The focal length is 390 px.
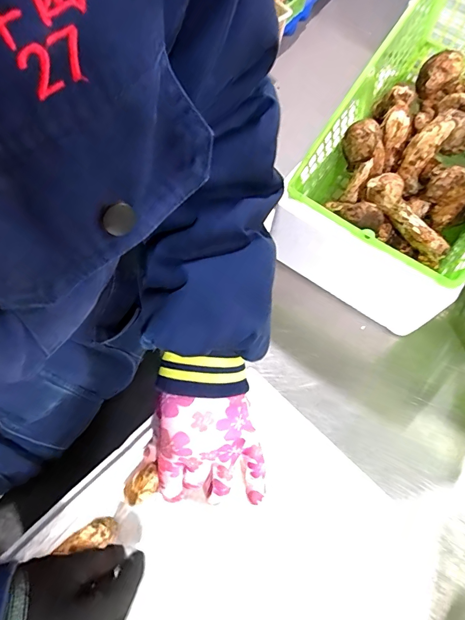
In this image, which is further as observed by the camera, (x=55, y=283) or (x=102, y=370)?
(x=102, y=370)

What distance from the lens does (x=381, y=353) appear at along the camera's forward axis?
524 millimetres

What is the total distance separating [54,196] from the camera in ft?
0.48

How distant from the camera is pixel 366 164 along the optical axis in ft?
1.55

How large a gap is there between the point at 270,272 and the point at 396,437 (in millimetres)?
310

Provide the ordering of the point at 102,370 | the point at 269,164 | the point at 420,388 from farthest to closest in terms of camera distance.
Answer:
the point at 420,388, the point at 102,370, the point at 269,164

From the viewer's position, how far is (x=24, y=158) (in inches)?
5.33

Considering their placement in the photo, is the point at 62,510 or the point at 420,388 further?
the point at 420,388

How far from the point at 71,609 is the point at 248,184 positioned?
0.32 metres

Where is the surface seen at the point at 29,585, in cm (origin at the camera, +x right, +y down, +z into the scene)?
(-13.1, 17.7, 25.3)

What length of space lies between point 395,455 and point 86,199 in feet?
1.51

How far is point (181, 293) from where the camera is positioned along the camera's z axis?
28.6 cm

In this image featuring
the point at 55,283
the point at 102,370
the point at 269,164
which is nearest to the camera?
the point at 55,283

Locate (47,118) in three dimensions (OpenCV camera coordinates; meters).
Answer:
(-0.061, -0.063, 0.129)

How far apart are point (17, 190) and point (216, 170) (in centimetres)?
17.6

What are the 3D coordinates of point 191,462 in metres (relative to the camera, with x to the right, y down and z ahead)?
(-0.032, 0.120, 0.307)

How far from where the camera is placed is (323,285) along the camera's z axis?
1.782 feet

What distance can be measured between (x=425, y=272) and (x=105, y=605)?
1.331ft

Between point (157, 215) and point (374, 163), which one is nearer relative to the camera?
point (157, 215)

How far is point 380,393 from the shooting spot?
50.5cm

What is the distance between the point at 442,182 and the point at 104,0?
428 mm

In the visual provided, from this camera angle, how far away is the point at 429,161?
0.48 meters

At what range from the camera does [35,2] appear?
0.11 metres
